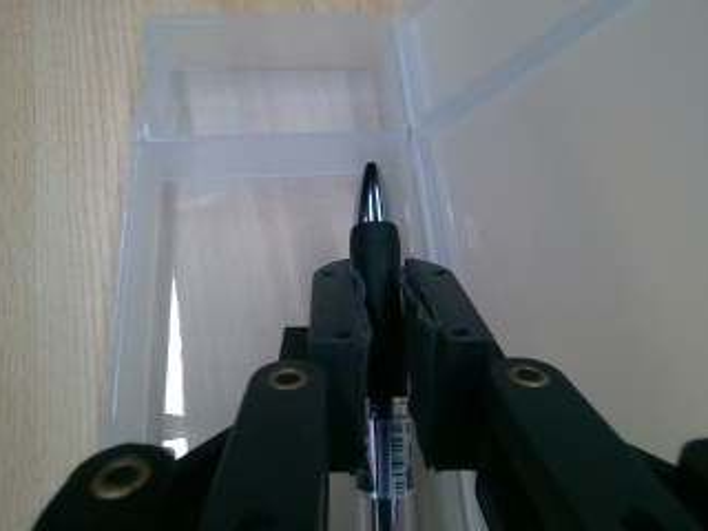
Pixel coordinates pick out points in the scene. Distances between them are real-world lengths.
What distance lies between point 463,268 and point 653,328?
0.054 metres

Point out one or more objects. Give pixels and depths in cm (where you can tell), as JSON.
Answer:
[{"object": "open clear box", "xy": [273, 155]}, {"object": "pen", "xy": [377, 248], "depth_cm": 9.5}]

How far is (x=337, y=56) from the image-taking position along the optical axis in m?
0.160

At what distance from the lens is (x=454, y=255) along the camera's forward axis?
13.7 cm

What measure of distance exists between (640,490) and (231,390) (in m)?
0.091

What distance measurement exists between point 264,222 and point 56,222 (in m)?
0.057

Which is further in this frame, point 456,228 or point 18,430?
point 456,228

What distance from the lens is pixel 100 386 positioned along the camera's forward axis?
0.116 meters

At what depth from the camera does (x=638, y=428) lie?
124 mm

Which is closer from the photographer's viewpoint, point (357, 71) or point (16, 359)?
point (16, 359)

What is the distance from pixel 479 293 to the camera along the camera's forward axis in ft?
0.438

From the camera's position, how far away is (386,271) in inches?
3.74

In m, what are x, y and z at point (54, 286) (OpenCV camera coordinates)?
(-0.079, 0.006, 0.124)

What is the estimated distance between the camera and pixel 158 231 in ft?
0.433

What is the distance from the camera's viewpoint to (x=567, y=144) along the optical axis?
15.4 cm

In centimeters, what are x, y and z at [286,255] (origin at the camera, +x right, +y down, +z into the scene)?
(-1.9, -0.3, 13.3)

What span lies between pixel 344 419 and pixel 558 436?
3.0 centimetres

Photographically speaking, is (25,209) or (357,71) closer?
(25,209)
